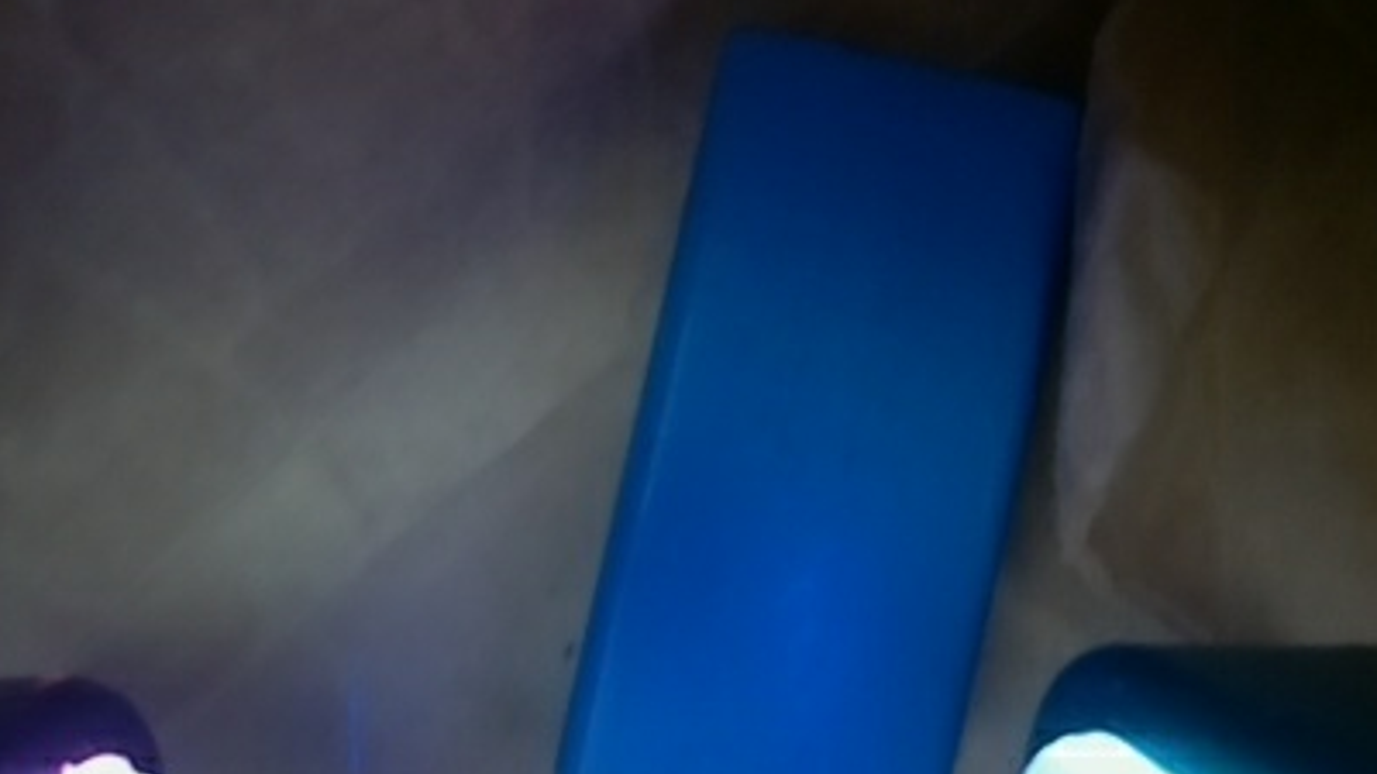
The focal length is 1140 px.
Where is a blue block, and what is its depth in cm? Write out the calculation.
Position in the image: (831, 452)
Opposite edges: (640, 413), (1012, 500)
Size in the image = √((1012 - 640)² + (500 - 413)²) = 382 px
Actual size ≈ 3.0 cm
Depth = focal length × actual size / size in the image = 1140 × 3.0 / 382 = 9.0 cm
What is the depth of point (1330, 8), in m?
0.10
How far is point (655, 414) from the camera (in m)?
0.09
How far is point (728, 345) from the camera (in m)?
0.09
